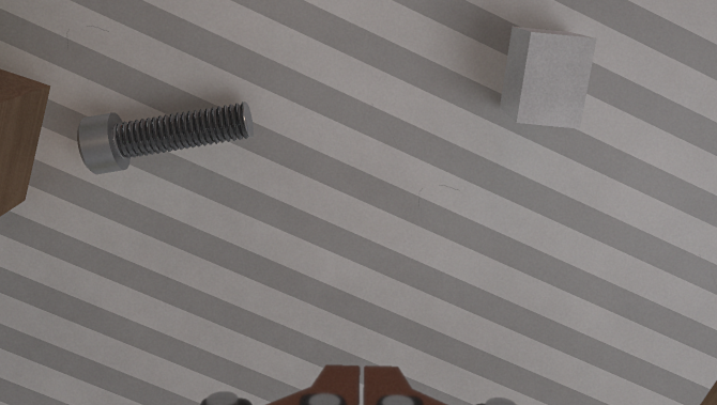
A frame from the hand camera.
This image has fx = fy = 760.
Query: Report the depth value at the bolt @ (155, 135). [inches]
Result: 12.5 in
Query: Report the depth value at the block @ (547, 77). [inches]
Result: 11.5 in
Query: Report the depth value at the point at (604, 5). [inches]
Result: 12.7 in
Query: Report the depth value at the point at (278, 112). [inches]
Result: 13.2 in
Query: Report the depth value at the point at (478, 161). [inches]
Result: 13.4 in
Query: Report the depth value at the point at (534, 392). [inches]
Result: 14.6 in
